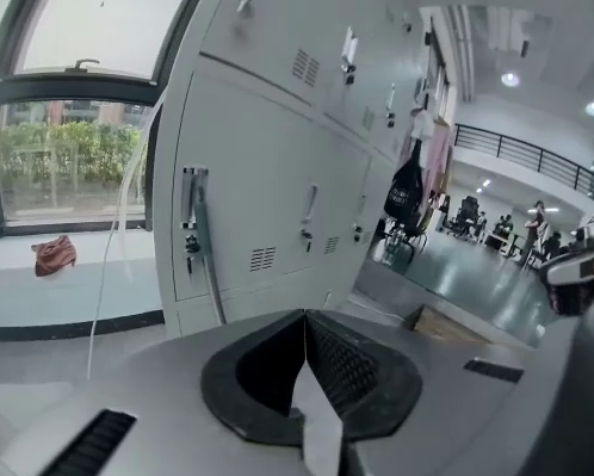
For this image, determine the depth of the point at (x=347, y=152). No need to be exact.
=> 476 mm
Which of the point at (x=205, y=85) or the point at (x=453, y=174) is the shorter distance from the camera?
=> The point at (x=205, y=85)
Can you tell me whether the point at (x=464, y=205) or the point at (x=173, y=115) is closer to the camera?
=> The point at (x=173, y=115)
How far does the camera sit from the point at (x=400, y=317)? No need to be exact.
=> 1177 mm
